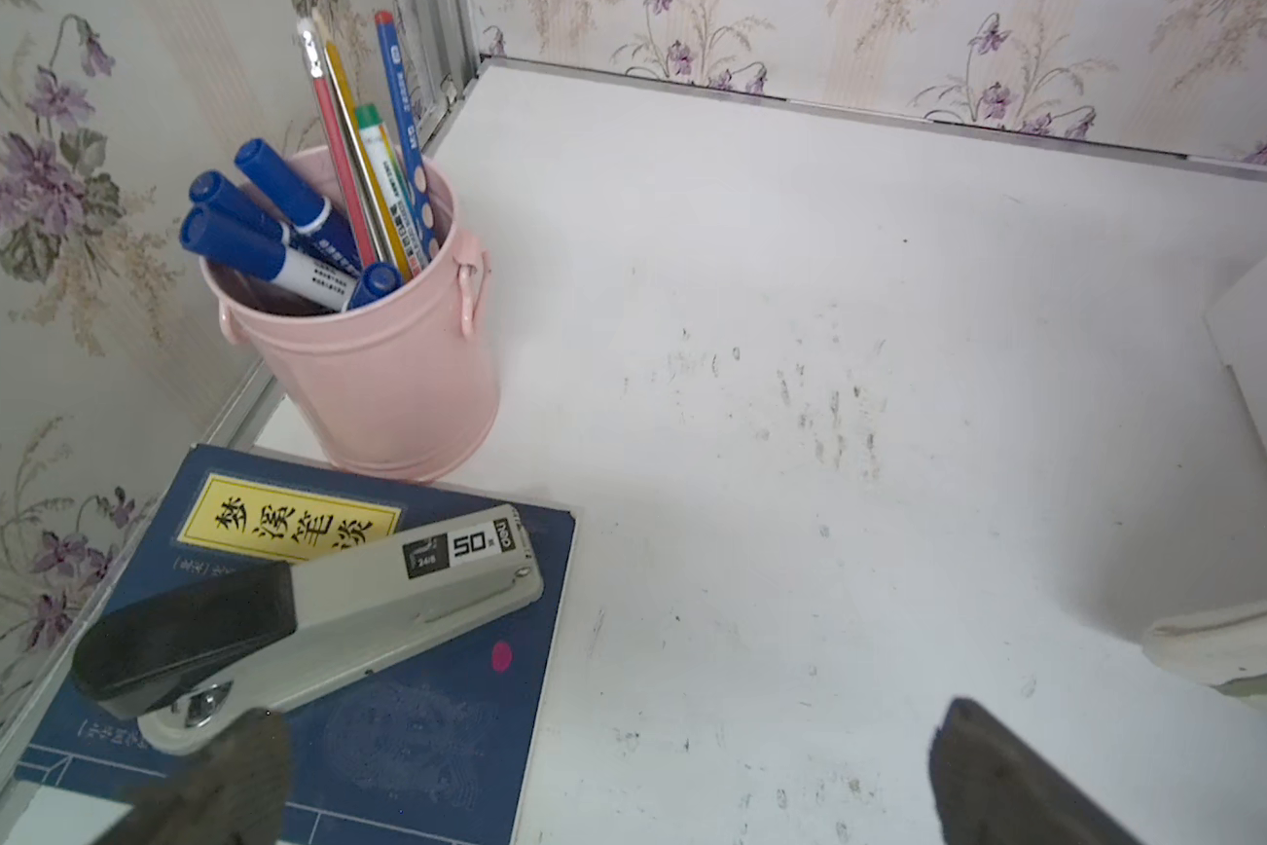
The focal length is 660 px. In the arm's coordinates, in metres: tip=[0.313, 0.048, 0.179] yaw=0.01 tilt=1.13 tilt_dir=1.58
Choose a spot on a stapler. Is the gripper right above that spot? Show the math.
Stapler: at (270, 634)
Spot straight below the gripper: (619, 840)
Offset right in the picture ~ -0.114 m
Offset up in the picture ~ 0.050 m
Picture right, in the arm's axes = (cos(yaw), sin(yaw)) = (cos(0.01), sin(0.01)) = (1.000, 0.010)
Picture up, in the arm's axes = (-sin(yaw), cos(yaw)) = (-0.010, 1.000)
Move = offset right * picture right + offset up * picture up = -0.114 * (1.000, 0.010) + 0.050 * (-0.010, 1.000) = (-0.115, 0.049) m
Target = tip + move = (0.313, 0.048) + (-0.115, 0.049) = (0.198, 0.097) m
Length of the move = sqrt((-0.115)**2 + 0.049**2) = 0.125 m
Lined up (within 0.02 m)? 0.125 >= 0.02, so no
